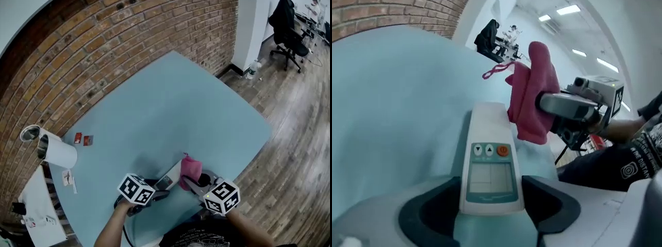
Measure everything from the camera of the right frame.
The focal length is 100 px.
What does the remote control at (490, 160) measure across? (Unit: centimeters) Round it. 5 centimeters
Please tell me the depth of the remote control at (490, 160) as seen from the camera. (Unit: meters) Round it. 0.10 meters
